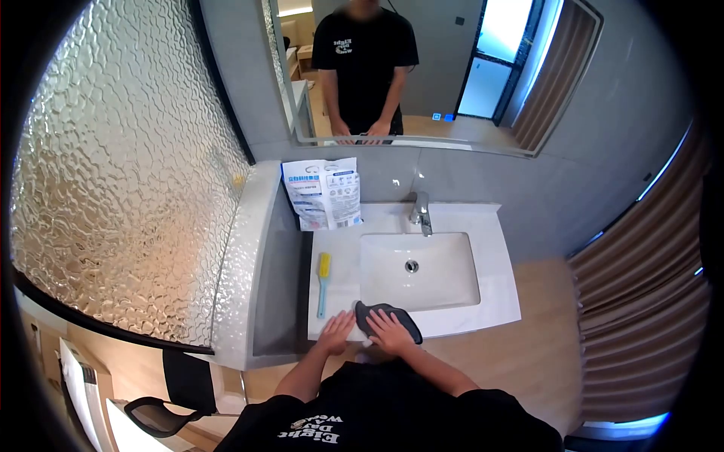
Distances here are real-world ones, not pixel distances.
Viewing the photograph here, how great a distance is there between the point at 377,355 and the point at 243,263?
1.114 meters

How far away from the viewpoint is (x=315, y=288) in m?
0.778

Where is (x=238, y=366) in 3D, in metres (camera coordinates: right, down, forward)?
(-0.275, 0.303, 0.384)

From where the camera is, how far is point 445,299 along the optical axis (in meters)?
0.787

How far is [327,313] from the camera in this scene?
729 mm

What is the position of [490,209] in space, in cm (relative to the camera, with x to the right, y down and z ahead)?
(54.9, -7.8, 91.2)

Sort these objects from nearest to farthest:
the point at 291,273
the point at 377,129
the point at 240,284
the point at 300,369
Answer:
the point at 300,369 → the point at 240,284 → the point at 291,273 → the point at 377,129

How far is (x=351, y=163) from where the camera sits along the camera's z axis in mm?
692

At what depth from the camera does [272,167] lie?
2.141 ft

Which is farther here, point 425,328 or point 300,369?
point 425,328

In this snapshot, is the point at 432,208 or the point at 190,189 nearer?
the point at 190,189

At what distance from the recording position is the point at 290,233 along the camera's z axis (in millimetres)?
857

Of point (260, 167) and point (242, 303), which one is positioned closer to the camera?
point (242, 303)

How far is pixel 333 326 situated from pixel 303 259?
0.371 m

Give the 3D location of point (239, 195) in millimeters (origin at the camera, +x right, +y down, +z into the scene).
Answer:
(-358, -89, 594)

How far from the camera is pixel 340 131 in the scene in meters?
1.076

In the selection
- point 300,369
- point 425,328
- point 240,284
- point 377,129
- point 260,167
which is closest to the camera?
point 300,369

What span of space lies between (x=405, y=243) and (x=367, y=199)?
0.237 meters

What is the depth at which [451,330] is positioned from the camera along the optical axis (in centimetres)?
72.8

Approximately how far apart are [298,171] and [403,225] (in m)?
0.449

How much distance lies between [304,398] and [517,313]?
31.35 inches

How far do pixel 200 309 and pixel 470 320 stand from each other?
0.824 metres

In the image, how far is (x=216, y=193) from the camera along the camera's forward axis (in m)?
0.474
